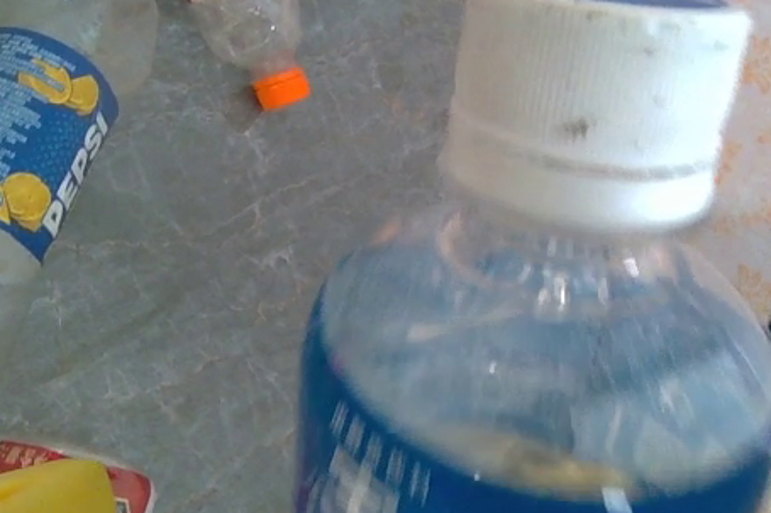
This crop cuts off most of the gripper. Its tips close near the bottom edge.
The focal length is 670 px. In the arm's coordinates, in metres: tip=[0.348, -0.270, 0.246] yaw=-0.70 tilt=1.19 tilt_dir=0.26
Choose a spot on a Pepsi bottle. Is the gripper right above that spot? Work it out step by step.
Pepsi bottle: at (17, 141)
Going straight down, the gripper lands at: (442, 491)
Gap right in the picture ≈ -0.011 m
Gap up in the picture ≈ 0.119 m
Picture right, in the arm's axes = (cos(yaw), sin(yaw)) = (cos(-0.70), sin(-0.70)) = (0.765, -0.644)
Picture up, in the arm's axes = (-sin(yaw), cos(yaw)) = (0.644, 0.765)
Move = gap right × picture right + gap up × picture up = -0.011 × (0.765, -0.644) + 0.119 × (0.644, 0.765) = (0.068, 0.098) m
New position = tip + move = (0.348, -0.270) + (0.068, 0.098) = (0.416, -0.172) m
Length of the move = √(0.068² + 0.098²) = 0.119 m
Lined up (within 0.02 m)? 0.119 ≥ 0.02, so no
